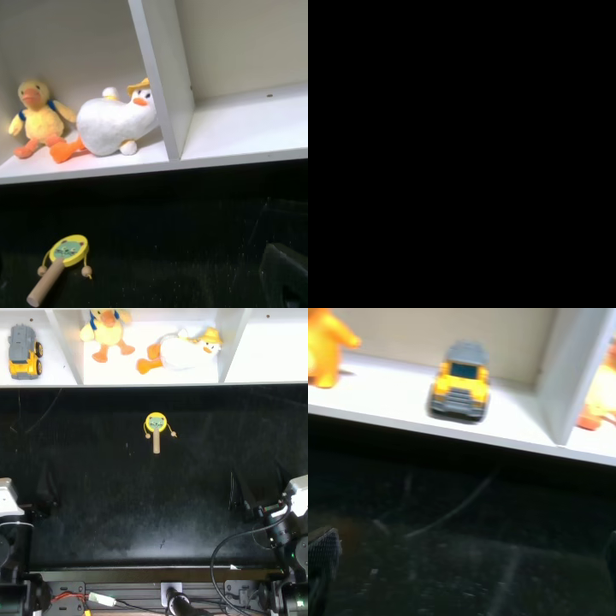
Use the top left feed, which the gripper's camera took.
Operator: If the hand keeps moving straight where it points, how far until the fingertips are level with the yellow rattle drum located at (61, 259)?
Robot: That'd be 16.0 centimetres.
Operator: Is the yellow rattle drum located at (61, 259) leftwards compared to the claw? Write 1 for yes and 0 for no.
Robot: 1
